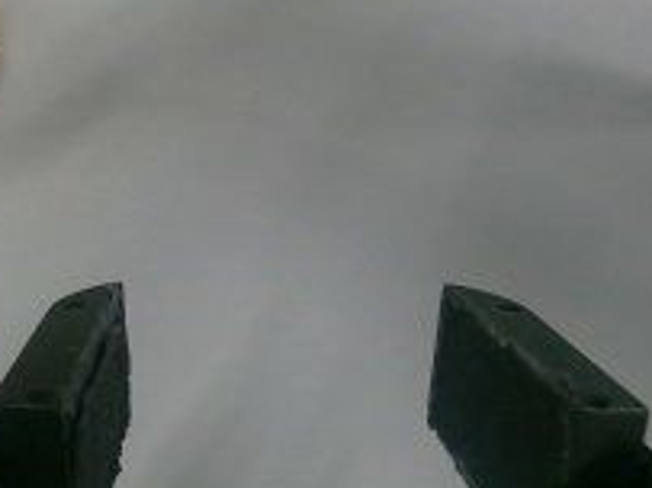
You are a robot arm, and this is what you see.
Tell me if pixel (335, 81) is farther away than pixel (361, 425). (yes/no) yes
Tell me if pixel (589, 59) is farther away than pixel (24, 207). (yes/no) yes
Tell me if pixel (155, 162) is farther away than pixel (570, 126). (yes/no) no
